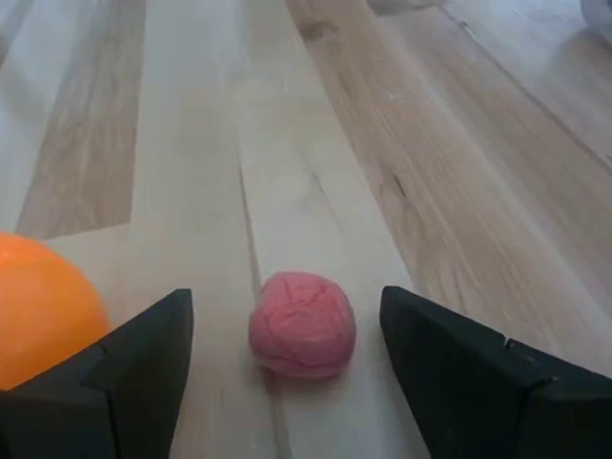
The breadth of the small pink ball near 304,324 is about 24 mm.
